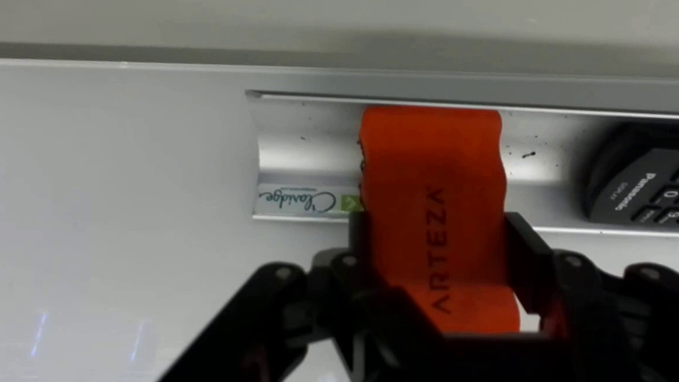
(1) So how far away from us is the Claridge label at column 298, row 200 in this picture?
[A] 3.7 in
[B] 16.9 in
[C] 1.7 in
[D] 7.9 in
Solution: D
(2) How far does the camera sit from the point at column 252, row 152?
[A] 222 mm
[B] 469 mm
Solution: A
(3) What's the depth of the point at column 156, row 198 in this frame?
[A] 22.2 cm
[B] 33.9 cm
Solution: A
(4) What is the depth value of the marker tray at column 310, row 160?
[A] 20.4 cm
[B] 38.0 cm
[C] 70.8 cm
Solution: A
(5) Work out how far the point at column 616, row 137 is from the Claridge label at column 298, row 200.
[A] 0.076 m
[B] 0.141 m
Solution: B
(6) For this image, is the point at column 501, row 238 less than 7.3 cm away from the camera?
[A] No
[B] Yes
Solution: A
